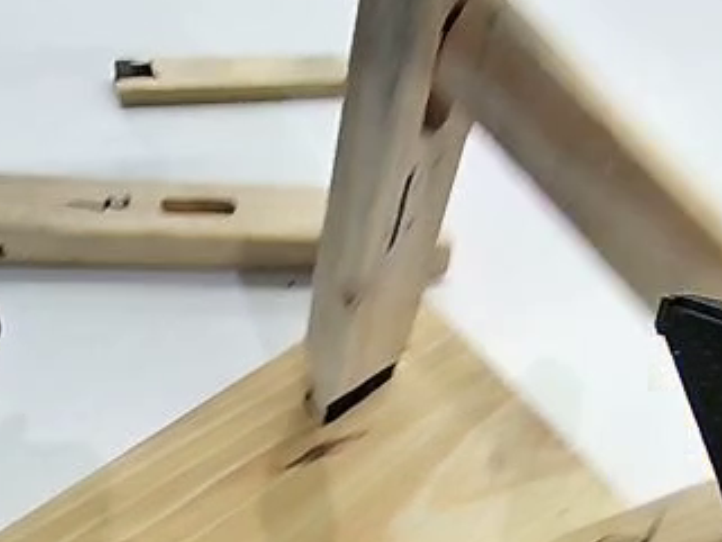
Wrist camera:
estimated 3D distance, the spot at pixel column 291, row 509 to the spot at pixel column 185, row 196:
5.6 in
the spot at pixel column 405, row 264 compared to the spot at pixel column 185, row 196, nearer:
the spot at pixel column 405, row 264
distance camera to the spot at pixel column 286, row 250:
11.6 in
est. distance the spot at pixel column 405, row 264 to the spot at pixel column 327, row 399:
2.1 in
